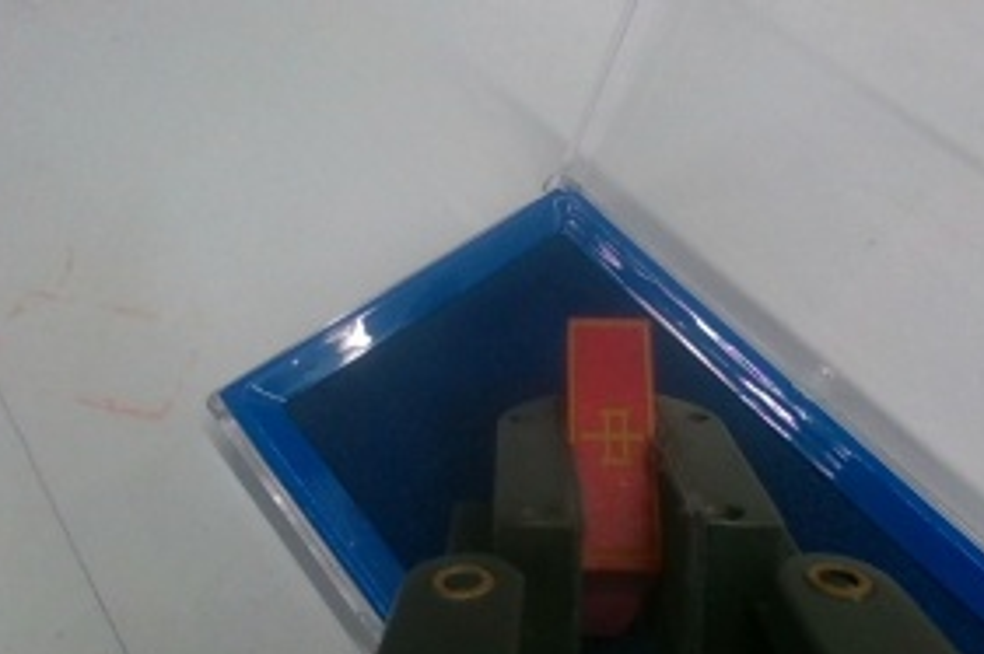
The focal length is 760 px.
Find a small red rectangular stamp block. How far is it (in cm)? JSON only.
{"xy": [611, 361], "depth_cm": 10.2}
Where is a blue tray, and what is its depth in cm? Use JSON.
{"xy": [358, 421], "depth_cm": 13.4}
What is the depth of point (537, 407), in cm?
11.3
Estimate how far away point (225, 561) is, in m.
0.138
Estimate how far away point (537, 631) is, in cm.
7.8
